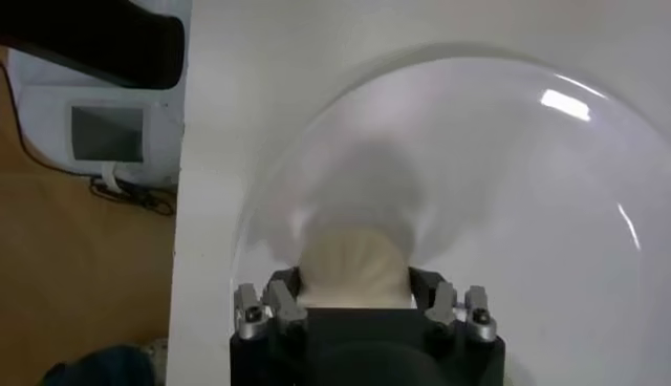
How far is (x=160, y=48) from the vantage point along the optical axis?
2.432 ft

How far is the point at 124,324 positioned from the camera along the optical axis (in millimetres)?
970

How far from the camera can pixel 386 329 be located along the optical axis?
0.15 metres

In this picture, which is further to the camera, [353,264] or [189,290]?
[189,290]

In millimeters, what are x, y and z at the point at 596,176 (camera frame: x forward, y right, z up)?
(230, 174, 12)

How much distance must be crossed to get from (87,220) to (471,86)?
1122 millimetres

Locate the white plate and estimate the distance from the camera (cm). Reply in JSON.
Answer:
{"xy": [523, 211], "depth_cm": 23.7}

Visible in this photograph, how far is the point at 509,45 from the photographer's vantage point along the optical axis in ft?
0.81

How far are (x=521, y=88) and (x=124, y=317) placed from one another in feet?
3.70

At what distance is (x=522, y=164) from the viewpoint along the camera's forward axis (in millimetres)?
235

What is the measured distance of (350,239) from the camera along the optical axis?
231mm

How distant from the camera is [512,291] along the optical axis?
0.778 feet

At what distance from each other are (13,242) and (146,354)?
1.716 feet

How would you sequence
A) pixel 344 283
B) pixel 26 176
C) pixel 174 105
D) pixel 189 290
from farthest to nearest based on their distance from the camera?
pixel 26 176, pixel 174 105, pixel 189 290, pixel 344 283

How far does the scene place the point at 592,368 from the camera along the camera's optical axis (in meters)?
0.23

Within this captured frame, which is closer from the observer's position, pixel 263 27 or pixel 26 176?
pixel 263 27

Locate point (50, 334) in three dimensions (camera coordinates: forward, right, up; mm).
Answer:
(977, -828, -400)

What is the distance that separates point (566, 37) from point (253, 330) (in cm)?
28.4
